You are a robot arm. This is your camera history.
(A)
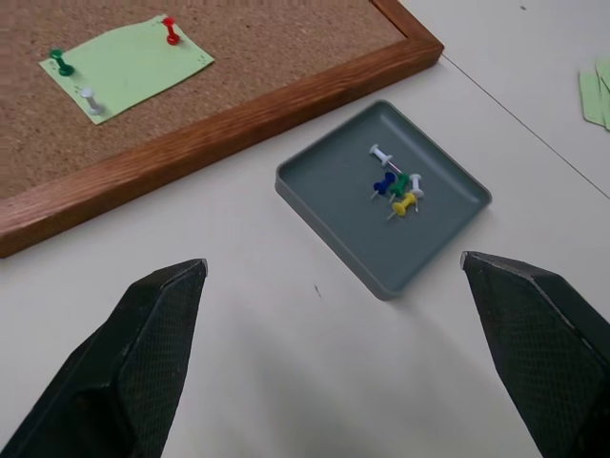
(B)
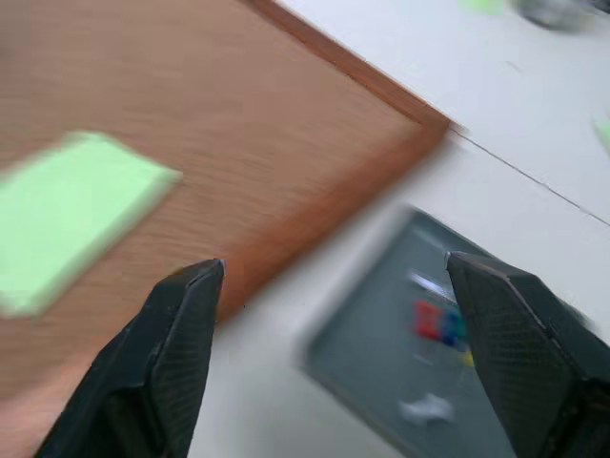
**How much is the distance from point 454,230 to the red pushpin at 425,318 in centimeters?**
Close to 5.5 cm.

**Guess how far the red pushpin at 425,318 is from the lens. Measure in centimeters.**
Close to 15.9 cm.

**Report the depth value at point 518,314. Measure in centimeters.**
About 6.8 cm.

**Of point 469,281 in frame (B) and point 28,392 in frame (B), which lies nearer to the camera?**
The closer one is point 469,281 in frame (B).

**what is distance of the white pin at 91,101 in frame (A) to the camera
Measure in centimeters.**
Depth: 19.1 cm.

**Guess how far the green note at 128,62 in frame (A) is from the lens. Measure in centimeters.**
21.1 cm.

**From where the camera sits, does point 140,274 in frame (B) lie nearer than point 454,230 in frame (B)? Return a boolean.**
True

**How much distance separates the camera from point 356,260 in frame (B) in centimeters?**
17.0 cm, roughly.

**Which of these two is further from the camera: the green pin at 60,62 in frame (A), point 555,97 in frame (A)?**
Point 555,97 in frame (A).

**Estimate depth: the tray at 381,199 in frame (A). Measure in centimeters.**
I'd say 21.2 cm.

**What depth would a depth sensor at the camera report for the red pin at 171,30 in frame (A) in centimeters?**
That's 21.7 cm.

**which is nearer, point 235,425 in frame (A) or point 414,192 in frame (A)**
Closer: point 235,425 in frame (A)

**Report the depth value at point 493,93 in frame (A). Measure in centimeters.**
About 26.8 cm from the camera.

